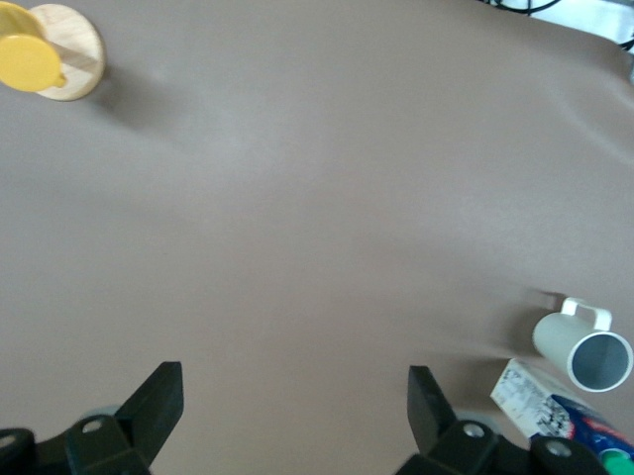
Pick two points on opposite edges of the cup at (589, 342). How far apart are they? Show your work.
Real span ~ 9.6 cm
Endpoints: (564, 371), (612, 317)
Apparent span = sqrt((612 - 564)**2 + (371 - 317)**2) = 72 px
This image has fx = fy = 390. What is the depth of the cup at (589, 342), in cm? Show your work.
Depth = focal length * real span / apparent span = 390 * 9.6 / 72 = 52.0 cm
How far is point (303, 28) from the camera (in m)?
0.545
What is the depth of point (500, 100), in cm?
55.0
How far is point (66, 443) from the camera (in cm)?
9.8
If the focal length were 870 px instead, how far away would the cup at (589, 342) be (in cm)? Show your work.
Depth = focal length * real span / apparent span = 870 * 9.6 / 72 = 116.0 cm
